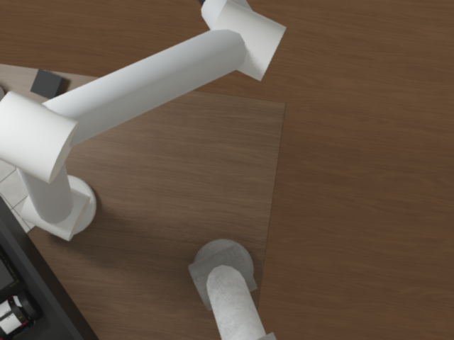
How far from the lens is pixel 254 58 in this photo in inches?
59.88

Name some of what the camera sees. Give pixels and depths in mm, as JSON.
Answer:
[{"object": "block", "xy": [47, 84], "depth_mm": 1965}]

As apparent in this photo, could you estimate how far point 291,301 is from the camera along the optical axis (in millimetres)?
2955

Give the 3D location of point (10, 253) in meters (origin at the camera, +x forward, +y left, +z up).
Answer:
(2.002, 0.370, -0.144)

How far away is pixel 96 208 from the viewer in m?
2.000

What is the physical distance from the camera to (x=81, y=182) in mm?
1971

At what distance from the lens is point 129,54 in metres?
2.954

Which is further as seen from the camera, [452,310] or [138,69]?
[452,310]

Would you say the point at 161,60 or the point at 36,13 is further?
the point at 36,13

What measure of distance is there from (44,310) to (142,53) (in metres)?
1.097

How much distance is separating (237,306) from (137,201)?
0.408 metres

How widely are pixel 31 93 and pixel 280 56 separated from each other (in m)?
1.070

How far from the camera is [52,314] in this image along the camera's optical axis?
2.002 metres

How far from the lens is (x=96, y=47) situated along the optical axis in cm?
295.4

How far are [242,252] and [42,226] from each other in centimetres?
34.4

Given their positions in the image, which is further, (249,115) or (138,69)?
(249,115)

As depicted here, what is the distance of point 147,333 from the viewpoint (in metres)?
2.007

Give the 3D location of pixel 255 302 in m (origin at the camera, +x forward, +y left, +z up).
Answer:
(2.007, -0.048, -0.227)
